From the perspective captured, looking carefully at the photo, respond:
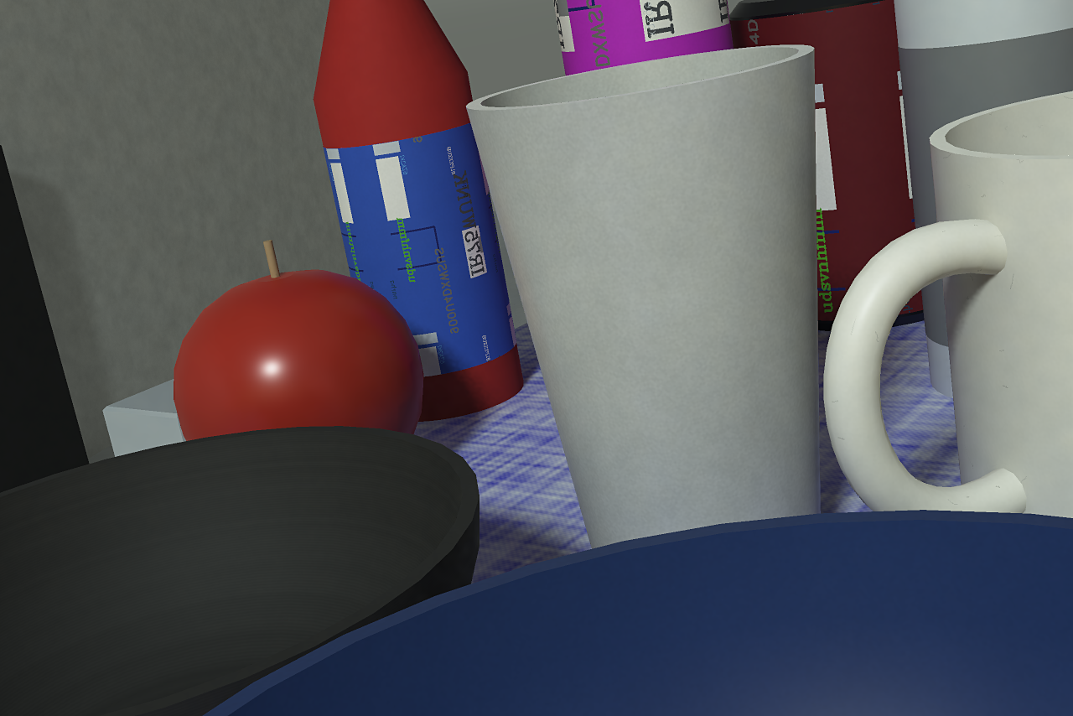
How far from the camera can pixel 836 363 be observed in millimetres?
241

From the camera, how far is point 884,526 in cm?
17.0

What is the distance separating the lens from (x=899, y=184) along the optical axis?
1.431 feet

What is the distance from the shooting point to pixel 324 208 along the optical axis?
491.7 cm

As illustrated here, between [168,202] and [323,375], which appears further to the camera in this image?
[168,202]

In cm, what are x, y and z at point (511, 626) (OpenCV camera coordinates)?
(-0.3, 3.4, 17.2)

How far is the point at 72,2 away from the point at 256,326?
3.670 meters

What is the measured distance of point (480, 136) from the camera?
0.887 feet

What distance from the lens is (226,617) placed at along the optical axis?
293 mm

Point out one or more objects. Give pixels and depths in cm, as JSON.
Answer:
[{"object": "mug", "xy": [984, 318], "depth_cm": 25.6}]

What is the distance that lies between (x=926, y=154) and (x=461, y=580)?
0.200 m

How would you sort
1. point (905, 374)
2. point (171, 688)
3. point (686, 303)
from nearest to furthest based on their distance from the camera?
point (686, 303)
point (171, 688)
point (905, 374)

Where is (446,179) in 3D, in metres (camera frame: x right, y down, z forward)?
(-0.028, -0.055, 0.423)

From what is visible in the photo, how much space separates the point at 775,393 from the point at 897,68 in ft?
0.638

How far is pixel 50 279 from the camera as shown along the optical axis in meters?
3.546

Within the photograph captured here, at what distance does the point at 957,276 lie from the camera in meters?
0.263

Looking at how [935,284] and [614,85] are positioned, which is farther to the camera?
[935,284]
